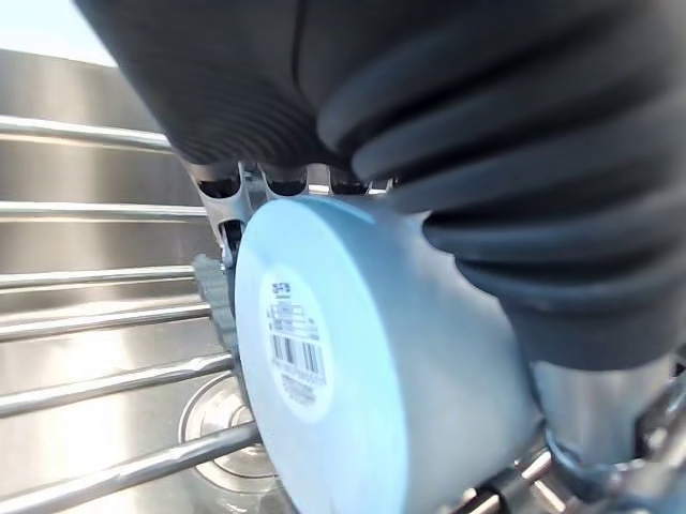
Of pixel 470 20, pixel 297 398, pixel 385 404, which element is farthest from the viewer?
pixel 297 398

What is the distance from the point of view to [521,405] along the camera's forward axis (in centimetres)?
7.3

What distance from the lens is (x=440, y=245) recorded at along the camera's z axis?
6.4 cm

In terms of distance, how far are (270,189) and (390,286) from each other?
75 millimetres

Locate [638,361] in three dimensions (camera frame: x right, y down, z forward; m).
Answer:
(0.054, 0.018, 0.062)

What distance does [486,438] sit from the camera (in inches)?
2.74

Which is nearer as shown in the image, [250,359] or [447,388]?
[447,388]

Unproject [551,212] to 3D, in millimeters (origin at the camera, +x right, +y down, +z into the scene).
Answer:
(32, -9, 52)

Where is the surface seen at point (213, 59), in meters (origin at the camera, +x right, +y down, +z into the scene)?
(-0.027, -0.040, 0.063)

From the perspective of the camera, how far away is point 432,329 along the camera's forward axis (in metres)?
0.066

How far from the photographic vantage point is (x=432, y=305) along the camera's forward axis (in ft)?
0.221

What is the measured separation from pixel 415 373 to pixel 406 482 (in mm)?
21

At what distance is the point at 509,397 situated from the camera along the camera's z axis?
0.071m

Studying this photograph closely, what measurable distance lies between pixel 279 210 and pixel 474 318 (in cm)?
5.5

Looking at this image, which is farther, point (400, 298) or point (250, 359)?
point (250, 359)

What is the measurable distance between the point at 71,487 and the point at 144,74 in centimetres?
16.0

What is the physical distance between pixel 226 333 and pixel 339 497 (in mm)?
90

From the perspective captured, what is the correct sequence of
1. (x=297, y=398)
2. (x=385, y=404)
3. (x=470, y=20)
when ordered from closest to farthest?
1. (x=470, y=20)
2. (x=385, y=404)
3. (x=297, y=398)

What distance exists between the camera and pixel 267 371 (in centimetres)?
9.9

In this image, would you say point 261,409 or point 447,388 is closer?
point 447,388

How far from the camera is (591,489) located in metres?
0.070

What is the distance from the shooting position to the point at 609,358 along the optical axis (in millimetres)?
63
